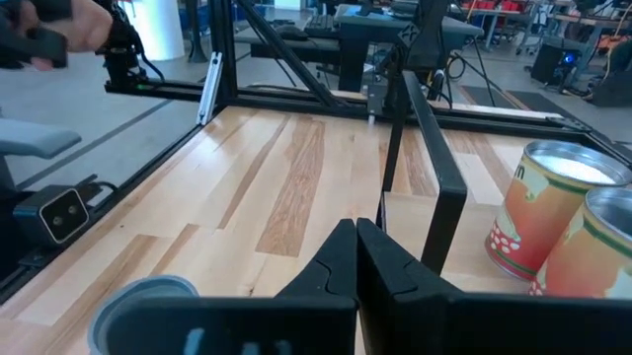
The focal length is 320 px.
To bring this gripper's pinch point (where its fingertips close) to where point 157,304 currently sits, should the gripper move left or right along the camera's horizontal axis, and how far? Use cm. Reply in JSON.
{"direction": "left", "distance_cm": 2.8}

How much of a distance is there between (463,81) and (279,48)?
14.471 ft

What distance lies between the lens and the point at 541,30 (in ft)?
15.22

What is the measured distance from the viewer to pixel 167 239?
346mm

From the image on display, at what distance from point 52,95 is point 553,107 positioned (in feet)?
17.83

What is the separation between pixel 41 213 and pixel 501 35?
6062 millimetres

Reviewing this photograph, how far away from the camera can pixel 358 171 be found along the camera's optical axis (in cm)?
49.9

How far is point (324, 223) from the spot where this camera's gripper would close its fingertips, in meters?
0.28

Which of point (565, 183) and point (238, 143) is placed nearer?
point (565, 183)

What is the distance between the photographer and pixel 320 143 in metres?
0.57

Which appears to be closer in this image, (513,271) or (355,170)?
(513,271)

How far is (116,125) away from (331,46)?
90.87 inches

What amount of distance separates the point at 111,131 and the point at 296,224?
2.71 meters

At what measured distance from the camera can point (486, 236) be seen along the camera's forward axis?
313 mm

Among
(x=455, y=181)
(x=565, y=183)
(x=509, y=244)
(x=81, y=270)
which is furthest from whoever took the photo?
(x=81, y=270)

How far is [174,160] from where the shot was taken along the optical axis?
48.8cm

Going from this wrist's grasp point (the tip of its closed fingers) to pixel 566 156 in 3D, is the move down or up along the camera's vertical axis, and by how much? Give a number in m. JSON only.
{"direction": "up", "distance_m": 0.038}

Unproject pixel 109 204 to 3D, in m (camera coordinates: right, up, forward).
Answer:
(-0.253, -0.029, 0.383)

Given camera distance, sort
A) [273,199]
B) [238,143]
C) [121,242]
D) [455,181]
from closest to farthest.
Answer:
1. [455,181]
2. [121,242]
3. [273,199]
4. [238,143]

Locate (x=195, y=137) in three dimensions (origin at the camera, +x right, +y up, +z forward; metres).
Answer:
(-0.218, 0.075, 0.560)

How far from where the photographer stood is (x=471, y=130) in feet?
2.17

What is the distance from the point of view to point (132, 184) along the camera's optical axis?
1.388 feet

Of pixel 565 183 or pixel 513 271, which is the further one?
pixel 513 271

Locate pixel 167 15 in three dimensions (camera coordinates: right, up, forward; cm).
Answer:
(-178.5, 194.6, 373.3)

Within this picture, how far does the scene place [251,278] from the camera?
30.9cm

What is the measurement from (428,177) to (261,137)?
0.29 m

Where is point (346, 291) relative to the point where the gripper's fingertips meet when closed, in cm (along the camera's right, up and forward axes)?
(-0.5, -0.2, -4.9)
